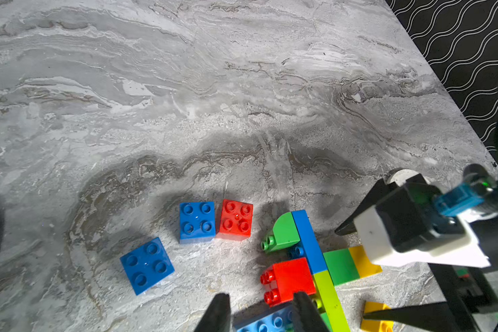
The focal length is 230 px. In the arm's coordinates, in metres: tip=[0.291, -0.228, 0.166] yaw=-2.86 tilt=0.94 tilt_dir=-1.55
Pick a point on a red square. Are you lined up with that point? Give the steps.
Red square: pixel (236, 220)
Going straight down, the gripper lands at: (214, 296)
Offset right in the image ≈ 0.011 m
Offset up in the image ≈ 0.064 m
Image right, in the arm's axes = (cos(yaw), sin(yaw)) = (cos(-2.86), sin(-2.86)) = (-0.961, -0.278)
Image up, in the arm's axes = (-sin(yaw), cos(yaw)) = (0.278, -0.961)
Move = offset right × image right + offset up × image up = 0.011 × (-0.961, -0.278) + 0.064 × (0.278, -0.961) = (0.007, -0.065) m
Goal = tip + move = (0.291, -0.228) + (0.007, -0.065) = (0.298, -0.293) m
Length of the move = √(0.007² + (-0.065)²) = 0.065 m
Lined up (within 0.02 m)? 0.065 ≥ 0.02, so no
